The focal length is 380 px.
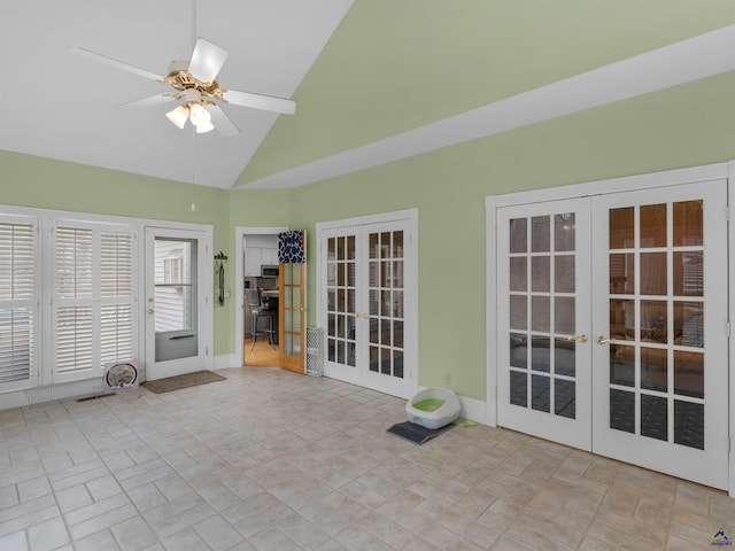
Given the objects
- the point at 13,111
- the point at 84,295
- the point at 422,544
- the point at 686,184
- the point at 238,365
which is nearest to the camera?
the point at 422,544

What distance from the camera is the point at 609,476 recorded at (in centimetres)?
272

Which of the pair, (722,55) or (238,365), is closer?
(722,55)

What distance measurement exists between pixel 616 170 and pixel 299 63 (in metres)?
3.36

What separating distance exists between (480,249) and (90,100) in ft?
13.9

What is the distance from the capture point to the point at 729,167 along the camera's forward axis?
97.2 inches

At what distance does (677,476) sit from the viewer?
8.79 feet

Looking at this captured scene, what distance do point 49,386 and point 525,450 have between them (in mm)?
5160

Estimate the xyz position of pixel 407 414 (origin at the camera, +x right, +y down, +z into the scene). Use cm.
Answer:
(39, 139, 375)

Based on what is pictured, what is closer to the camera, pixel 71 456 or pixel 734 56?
pixel 734 56

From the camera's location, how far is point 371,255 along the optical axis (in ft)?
15.4

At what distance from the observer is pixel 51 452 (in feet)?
10.3

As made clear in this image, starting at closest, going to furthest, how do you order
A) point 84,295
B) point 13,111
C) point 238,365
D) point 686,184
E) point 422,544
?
point 422,544, point 686,184, point 13,111, point 84,295, point 238,365

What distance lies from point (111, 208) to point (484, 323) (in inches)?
186

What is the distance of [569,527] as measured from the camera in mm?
2203

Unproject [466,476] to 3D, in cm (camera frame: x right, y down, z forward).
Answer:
(72, 147, 274)

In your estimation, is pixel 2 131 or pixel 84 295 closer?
pixel 2 131

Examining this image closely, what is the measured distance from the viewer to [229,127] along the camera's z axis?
298cm

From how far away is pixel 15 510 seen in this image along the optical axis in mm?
2377

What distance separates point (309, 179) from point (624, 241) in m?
3.81

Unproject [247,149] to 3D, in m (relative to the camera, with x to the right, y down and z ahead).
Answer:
(-1.64, -1.72, 5.15)

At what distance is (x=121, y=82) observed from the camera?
3.75m

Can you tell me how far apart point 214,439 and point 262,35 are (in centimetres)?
391
